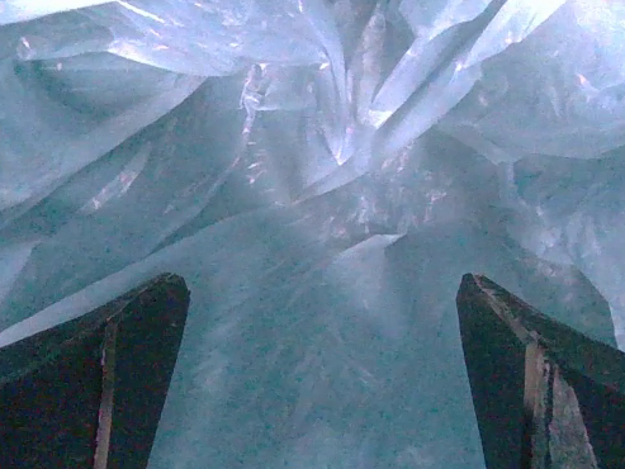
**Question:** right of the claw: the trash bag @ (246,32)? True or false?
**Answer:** false

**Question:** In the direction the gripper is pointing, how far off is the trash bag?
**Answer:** To be level with the trash bag, the gripper must still advance 1.3 centimeters.

